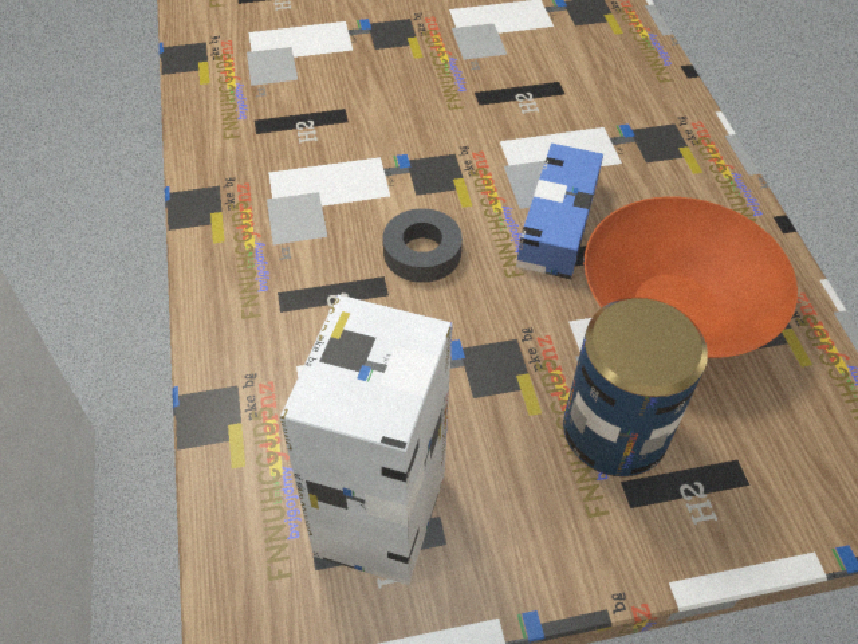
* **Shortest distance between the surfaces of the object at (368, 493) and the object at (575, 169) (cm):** 20 cm
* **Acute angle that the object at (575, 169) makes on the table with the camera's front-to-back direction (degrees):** 16 deg
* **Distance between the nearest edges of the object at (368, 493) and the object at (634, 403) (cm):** 9 cm
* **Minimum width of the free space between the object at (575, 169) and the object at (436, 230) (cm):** 5 cm
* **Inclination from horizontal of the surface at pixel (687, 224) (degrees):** 44 deg
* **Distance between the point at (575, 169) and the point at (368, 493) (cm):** 38 cm
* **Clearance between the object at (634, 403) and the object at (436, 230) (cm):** 15 cm
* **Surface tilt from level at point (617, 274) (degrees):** 39 deg
